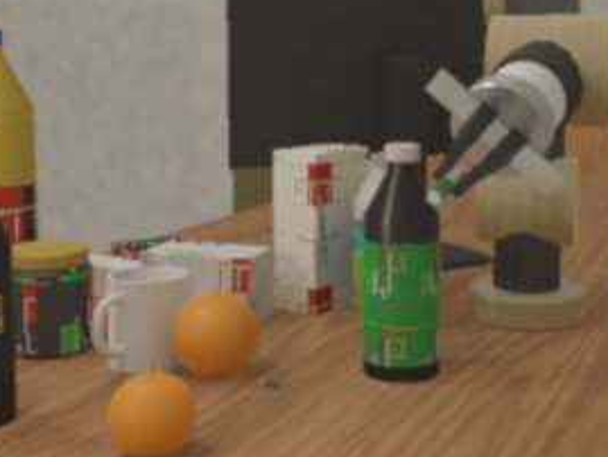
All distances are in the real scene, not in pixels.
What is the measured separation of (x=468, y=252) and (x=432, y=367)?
525mm

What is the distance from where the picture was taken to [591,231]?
1.624 m

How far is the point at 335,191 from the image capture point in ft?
3.742

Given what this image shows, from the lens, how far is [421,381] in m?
0.911

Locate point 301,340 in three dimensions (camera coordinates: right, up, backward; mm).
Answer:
(-2, -112, -1043)

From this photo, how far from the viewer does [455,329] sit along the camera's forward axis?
3.534ft

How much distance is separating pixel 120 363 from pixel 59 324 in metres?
0.076

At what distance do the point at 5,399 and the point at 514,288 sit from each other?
530 millimetres

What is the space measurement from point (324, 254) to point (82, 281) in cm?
27.6

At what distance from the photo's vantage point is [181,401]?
74.0cm

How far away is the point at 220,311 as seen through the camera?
0.906 metres

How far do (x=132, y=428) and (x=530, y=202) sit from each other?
50.5 centimetres

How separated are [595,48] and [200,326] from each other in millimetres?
406

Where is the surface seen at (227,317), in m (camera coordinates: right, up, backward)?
(-0.067, -0.077, -0.903)

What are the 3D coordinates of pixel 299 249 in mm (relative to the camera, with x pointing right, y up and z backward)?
(-5, -23, -1137)

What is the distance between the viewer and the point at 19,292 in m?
0.974

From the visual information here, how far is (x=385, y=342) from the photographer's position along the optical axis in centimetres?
90.6

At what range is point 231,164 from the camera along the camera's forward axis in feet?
4.149
